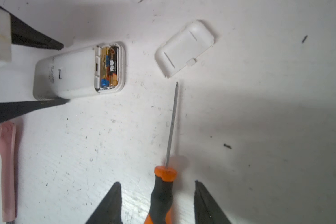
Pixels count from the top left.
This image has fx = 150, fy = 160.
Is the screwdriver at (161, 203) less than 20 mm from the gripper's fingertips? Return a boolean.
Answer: False
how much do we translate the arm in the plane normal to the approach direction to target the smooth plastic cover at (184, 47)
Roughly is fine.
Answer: Approximately 28 mm right and 66 mm up.
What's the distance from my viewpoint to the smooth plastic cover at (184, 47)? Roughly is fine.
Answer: That's 149 mm.
